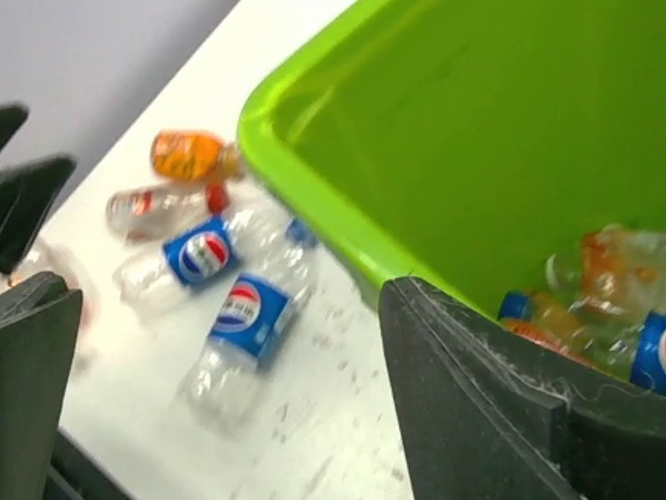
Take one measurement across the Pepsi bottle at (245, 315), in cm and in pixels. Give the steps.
Physical size ≈ 6.7 cm
Edges: (223, 304), (283, 335)
Size in the image = sqrt((283 - 223)^2 + (335 - 304)^2) = 68 px
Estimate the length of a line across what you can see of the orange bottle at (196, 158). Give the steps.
Physical size ≈ 6.2 cm
Edges: (196, 181), (198, 132)
Size in the image = sqrt((198 - 196)^2 + (181 - 132)^2) = 49 px
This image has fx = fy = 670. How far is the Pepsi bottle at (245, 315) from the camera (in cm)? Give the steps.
Distance from the camera = focal length * physical size / size in the image = 670 * 6.7 / 68 = 66.0 cm
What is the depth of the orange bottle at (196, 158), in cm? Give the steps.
Distance from the camera = focal length * physical size / size in the image = 670 * 6.2 / 49 = 84.8 cm
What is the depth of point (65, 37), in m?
0.923
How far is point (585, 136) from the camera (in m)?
0.460
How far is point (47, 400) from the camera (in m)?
0.128
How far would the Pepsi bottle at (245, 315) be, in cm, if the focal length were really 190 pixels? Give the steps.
Distance from the camera = focal length * physical size / size in the image = 190 * 6.7 / 68 = 18.7 cm
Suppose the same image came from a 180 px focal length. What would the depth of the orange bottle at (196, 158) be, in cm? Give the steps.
Distance from the camera = focal length * physical size / size in the image = 180 * 6.2 / 49 = 22.8 cm
